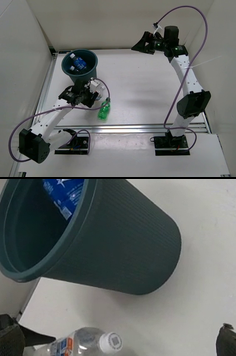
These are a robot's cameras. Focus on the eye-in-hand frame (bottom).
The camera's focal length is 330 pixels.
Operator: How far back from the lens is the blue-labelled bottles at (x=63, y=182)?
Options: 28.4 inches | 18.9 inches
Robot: 18.9 inches
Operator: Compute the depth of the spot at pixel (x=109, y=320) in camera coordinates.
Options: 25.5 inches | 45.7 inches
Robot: 25.5 inches
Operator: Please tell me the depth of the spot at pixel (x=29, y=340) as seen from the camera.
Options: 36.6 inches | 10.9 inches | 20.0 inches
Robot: 20.0 inches
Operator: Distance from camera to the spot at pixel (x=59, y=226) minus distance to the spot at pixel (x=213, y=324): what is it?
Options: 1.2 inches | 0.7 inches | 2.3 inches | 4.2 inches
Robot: 4.2 inches
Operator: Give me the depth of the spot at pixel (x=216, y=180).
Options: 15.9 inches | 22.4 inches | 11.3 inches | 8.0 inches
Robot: 22.4 inches
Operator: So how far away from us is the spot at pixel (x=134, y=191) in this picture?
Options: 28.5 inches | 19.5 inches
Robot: 19.5 inches
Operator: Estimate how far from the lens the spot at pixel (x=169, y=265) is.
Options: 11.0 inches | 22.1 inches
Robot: 22.1 inches
